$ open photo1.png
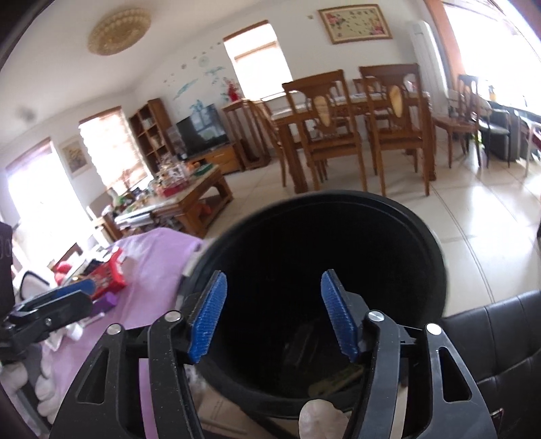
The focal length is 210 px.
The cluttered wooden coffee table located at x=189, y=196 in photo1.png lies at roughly 180 cm from the camera.
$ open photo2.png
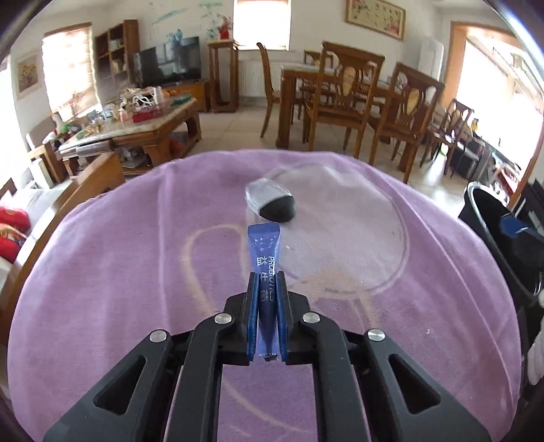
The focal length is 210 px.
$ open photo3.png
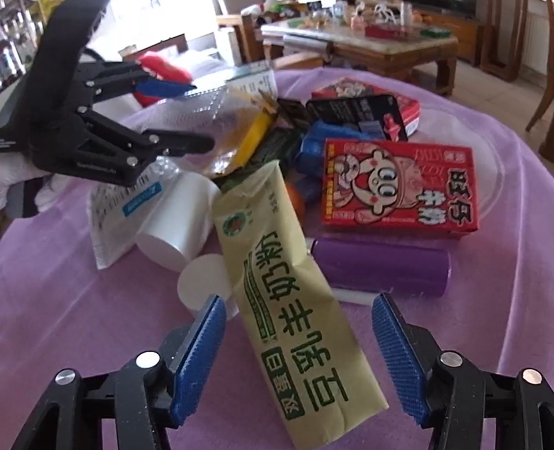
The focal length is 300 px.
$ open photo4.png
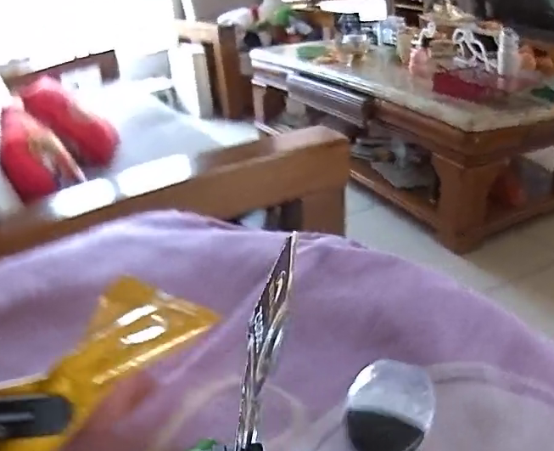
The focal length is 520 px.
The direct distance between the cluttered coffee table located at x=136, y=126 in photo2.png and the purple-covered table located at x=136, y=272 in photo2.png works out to 159 cm.
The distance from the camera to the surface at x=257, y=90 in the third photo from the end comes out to 275 cm.
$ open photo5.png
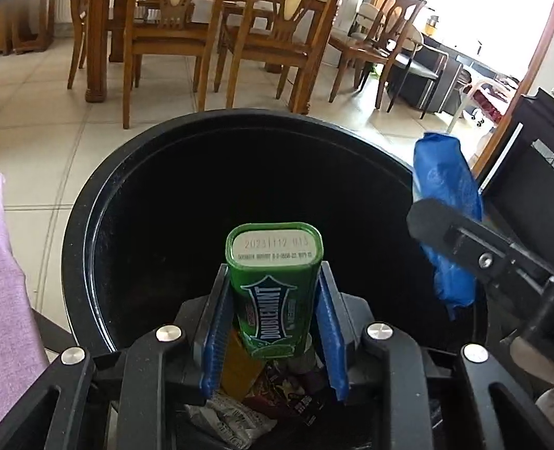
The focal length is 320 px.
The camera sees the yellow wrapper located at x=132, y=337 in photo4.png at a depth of 23 cm.
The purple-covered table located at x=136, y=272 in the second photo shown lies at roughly 14 cm from the camera.
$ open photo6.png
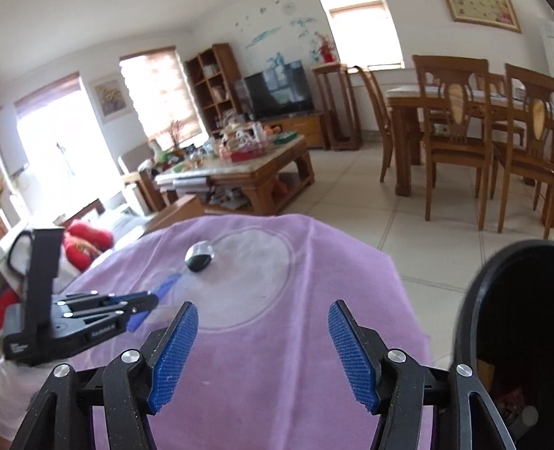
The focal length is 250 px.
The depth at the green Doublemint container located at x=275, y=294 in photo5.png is 11 cm.
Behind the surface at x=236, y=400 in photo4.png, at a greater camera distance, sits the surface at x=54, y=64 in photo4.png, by 231 cm.
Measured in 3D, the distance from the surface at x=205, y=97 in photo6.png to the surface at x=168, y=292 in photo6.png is 448 cm.
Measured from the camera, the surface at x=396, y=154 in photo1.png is 212 cm away.
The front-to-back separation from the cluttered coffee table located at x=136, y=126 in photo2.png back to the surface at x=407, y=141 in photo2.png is 19 cm.
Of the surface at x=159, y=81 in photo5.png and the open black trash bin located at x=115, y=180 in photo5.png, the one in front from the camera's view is the open black trash bin located at x=115, y=180 in photo5.png.
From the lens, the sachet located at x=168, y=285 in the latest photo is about 29 cm away.
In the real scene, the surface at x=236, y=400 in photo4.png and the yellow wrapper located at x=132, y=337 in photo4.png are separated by 6 cm, point to point.
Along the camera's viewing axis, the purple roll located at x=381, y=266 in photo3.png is 14 cm out.
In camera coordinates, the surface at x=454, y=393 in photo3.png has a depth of 5 cm.
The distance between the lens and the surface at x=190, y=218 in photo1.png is 182 cm.
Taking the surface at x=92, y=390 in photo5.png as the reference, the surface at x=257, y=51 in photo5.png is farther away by 141 cm.
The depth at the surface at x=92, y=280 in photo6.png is 36 cm.
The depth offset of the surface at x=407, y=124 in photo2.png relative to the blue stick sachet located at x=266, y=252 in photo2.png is 119 cm.
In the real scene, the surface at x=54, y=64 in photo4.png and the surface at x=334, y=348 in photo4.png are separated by 274 cm, point to point.
